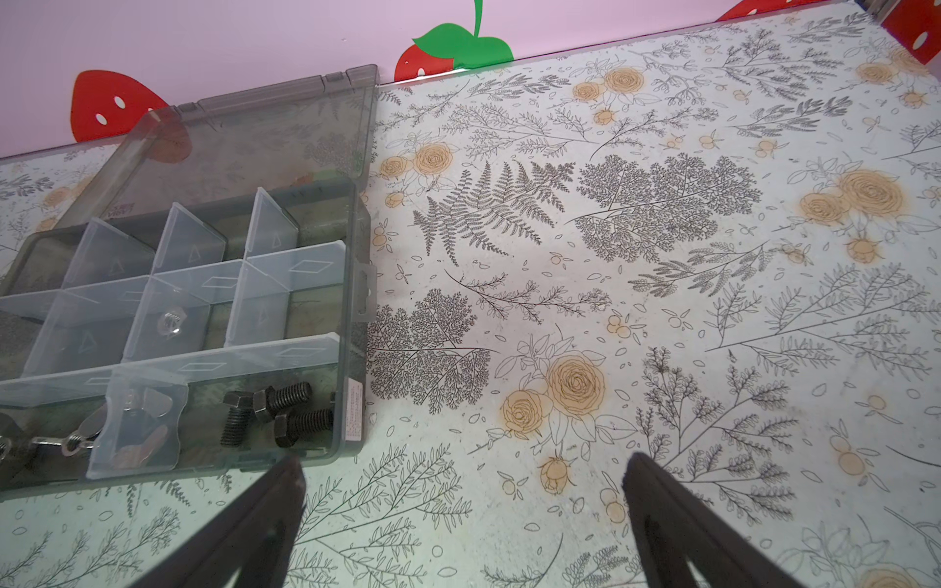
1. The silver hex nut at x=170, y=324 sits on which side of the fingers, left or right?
Left.
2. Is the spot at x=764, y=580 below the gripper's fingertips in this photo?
Yes.
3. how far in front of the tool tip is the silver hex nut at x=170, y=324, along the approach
15.3 cm.
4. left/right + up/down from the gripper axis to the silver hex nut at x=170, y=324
22.1 cm left and 5.1 cm down.
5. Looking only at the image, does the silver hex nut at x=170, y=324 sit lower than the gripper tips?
No.
